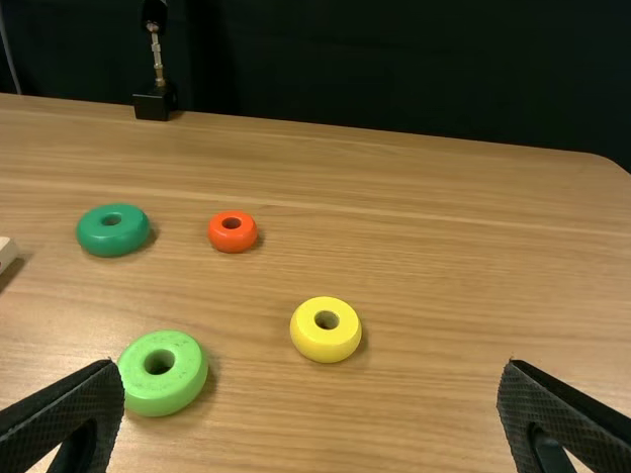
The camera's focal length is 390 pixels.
[INFO] the spot at pixel (89, 103) depth (from camera): 23 inches
[INFO] the spot at pixel (282, 431) depth estimate: 9 inches
[INFO] the spot at pixel (104, 35) camera distance: 25 inches
[INFO] lens-to-spot at pixel (48, 79) distance: 27 inches
[INFO] distant one of the spot at pixel (95, 307), the spot at pixel (116, 107): the spot at pixel (116, 107)
[INFO] the spot at pixel (462, 184) distance to camera: 19 inches
